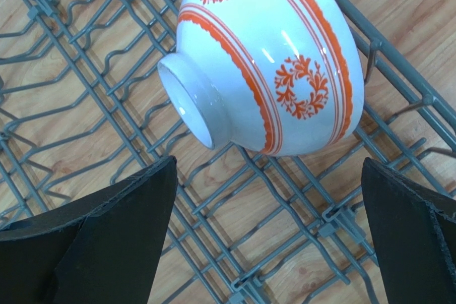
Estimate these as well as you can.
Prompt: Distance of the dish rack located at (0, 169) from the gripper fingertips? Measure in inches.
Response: approximately 11.1 inches

